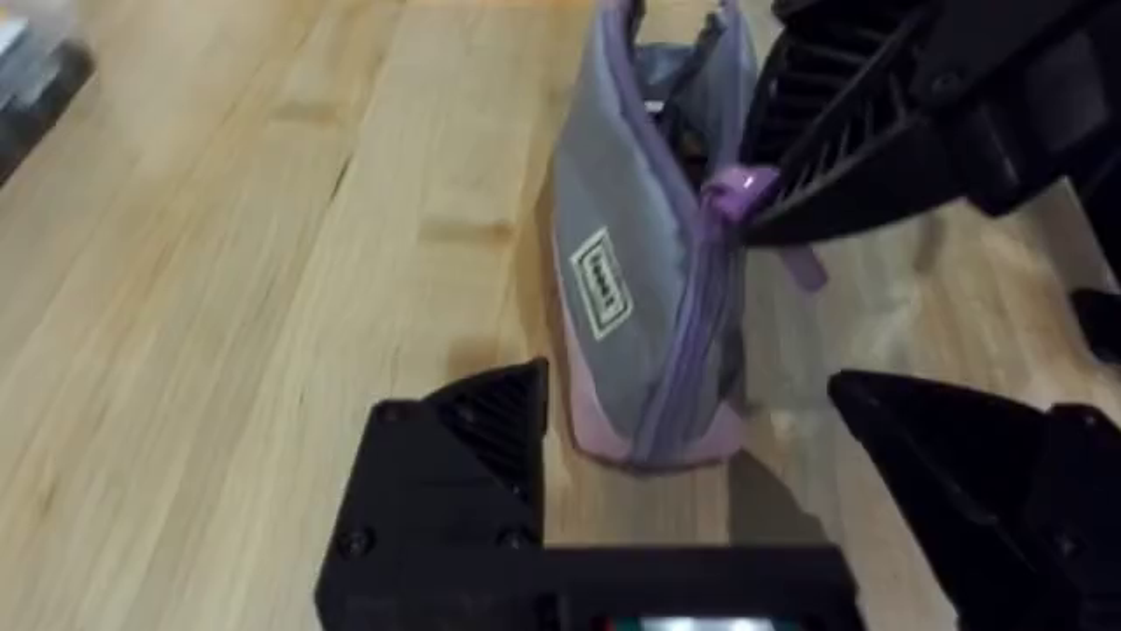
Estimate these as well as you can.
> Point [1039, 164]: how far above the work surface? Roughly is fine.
179 mm.
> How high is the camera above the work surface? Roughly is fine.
255 mm.
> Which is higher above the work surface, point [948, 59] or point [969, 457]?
Point [948, 59].
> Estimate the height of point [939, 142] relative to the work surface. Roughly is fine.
175 mm.
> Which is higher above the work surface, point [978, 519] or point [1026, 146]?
Point [1026, 146].
